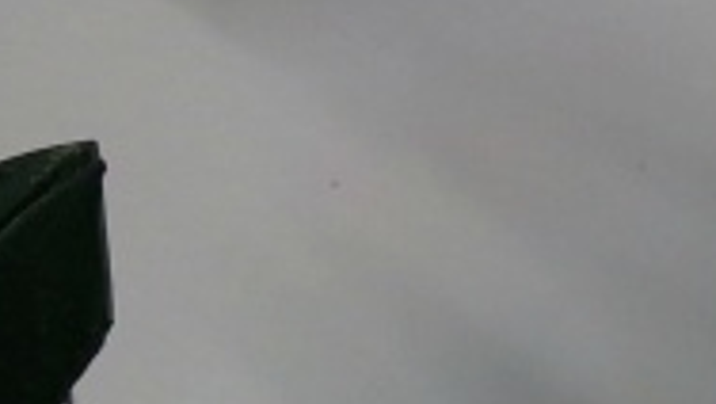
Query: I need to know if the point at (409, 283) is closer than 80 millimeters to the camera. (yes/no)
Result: No
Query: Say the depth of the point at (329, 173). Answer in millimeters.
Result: 223 millimeters
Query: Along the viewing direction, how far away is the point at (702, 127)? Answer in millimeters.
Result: 192 millimeters
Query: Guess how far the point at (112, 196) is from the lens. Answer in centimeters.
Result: 24.6 centimeters
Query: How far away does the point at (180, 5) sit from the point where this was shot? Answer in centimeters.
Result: 28.6 centimeters
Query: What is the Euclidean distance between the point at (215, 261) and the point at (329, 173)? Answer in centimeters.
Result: 3.7 centimeters
